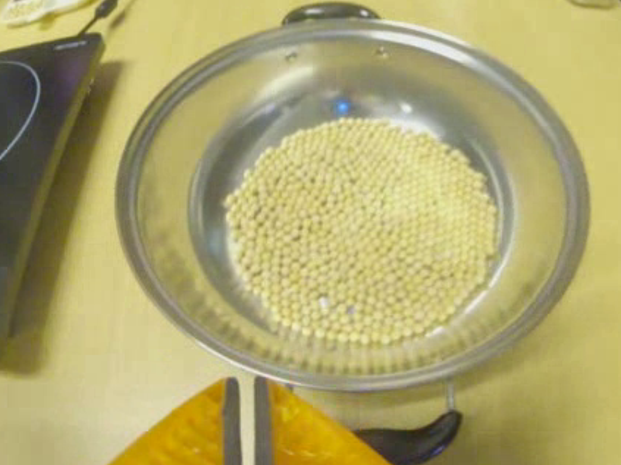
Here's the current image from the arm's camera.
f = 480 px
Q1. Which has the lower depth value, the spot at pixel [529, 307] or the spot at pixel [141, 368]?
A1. spot at pixel [529, 307]

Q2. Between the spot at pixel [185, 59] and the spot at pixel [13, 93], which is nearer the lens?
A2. spot at pixel [13, 93]

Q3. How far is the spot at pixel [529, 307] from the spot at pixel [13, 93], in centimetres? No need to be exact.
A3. 43

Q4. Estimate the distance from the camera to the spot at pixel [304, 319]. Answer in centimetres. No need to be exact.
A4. 28

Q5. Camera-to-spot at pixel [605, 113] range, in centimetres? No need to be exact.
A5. 37

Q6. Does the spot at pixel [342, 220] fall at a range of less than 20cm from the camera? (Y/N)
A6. N

